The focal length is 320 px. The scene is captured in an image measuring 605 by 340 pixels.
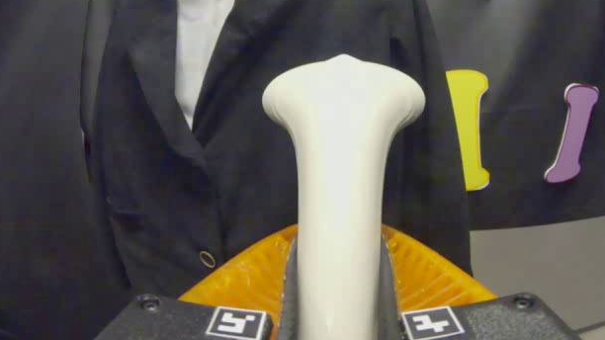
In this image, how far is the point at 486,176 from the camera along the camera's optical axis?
669 mm

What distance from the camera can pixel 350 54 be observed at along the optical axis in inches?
9.83

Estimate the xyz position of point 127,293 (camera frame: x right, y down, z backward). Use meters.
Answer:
(-0.285, 0.249, -0.417)

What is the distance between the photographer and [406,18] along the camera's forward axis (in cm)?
25.2

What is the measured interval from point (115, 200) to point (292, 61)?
293 millimetres

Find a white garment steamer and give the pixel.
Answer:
(339,205)

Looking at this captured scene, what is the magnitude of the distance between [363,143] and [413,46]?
0.585ft

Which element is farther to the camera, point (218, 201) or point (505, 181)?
point (505, 181)

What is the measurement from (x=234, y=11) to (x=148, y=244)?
309 millimetres

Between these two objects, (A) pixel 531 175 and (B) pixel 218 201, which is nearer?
(B) pixel 218 201

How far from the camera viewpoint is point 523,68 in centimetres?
57.4

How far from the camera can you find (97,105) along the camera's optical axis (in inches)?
14.26

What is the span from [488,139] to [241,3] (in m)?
0.636

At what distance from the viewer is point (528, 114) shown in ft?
1.978

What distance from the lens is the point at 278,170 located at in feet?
0.902

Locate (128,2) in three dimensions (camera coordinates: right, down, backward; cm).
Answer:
(-22.5, -21.2, -29.2)

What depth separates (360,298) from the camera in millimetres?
106

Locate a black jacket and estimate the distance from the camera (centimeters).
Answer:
[253, 50], 26.5 centimeters
